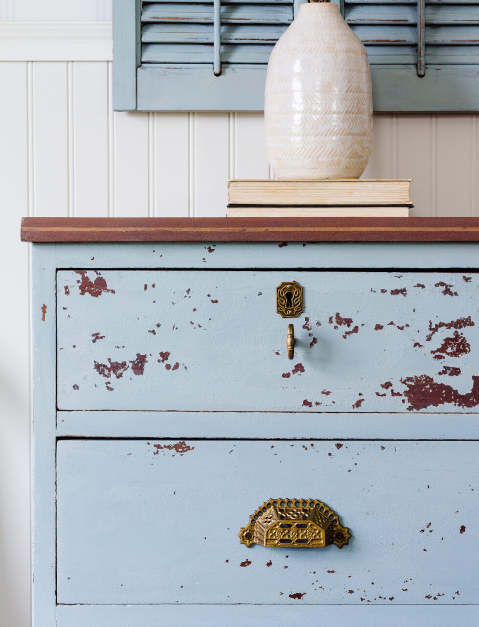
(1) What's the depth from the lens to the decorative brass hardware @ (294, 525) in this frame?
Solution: Estimated at 0.750 m.
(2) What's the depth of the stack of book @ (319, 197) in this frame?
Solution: Estimated at 0.799 m.
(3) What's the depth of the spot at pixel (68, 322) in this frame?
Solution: Estimated at 0.758 m.
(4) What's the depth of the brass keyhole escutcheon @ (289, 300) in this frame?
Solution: Estimated at 0.758 m.
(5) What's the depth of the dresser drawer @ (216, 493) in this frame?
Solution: Estimated at 0.760 m.
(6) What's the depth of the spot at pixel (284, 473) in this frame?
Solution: Estimated at 0.763 m.
